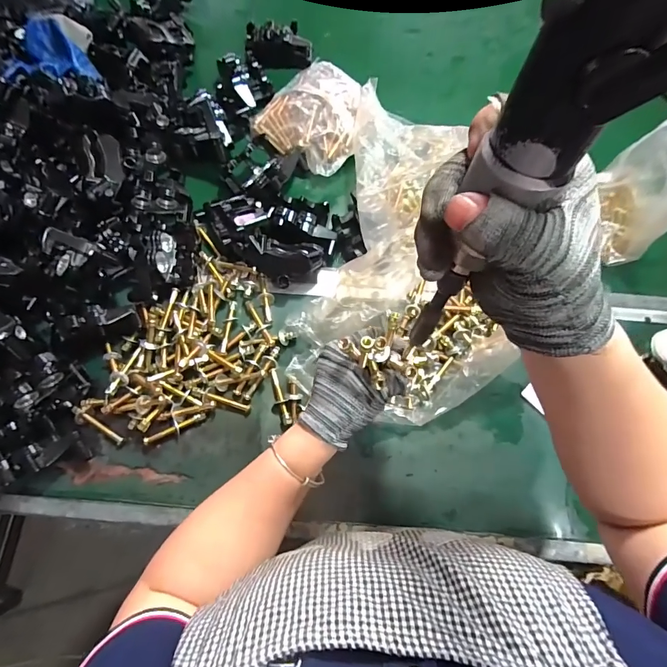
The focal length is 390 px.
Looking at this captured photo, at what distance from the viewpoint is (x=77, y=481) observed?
44.2cm

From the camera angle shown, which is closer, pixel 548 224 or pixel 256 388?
pixel 548 224

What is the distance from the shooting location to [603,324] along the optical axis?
0.201m

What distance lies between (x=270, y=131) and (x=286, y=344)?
32.4 cm

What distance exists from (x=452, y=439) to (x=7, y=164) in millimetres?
609

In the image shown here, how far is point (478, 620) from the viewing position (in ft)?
0.677

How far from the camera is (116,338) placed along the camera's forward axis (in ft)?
1.590

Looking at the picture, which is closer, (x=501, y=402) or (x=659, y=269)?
(x=501, y=402)

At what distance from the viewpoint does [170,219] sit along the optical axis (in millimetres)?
531

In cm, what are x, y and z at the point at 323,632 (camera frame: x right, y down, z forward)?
(-0.5, 15.6, 20.1)

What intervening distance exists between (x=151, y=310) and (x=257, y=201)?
206 millimetres

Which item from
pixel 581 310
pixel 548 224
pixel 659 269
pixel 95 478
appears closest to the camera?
pixel 548 224

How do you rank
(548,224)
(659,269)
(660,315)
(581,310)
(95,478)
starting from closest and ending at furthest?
(548,224), (581,310), (95,478), (660,315), (659,269)

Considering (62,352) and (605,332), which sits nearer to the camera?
(605,332)

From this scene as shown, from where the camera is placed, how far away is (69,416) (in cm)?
44.9

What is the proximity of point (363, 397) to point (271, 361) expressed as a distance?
0.179 metres

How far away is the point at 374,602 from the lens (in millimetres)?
219

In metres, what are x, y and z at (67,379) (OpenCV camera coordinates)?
(-0.319, 0.056, 0.464)

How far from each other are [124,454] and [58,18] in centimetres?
59.6

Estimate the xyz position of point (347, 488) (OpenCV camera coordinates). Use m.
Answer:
(0.016, 0.176, 0.438)

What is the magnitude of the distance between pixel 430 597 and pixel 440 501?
235 millimetres

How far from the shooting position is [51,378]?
44.6 centimetres

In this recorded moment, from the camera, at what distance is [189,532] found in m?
0.338
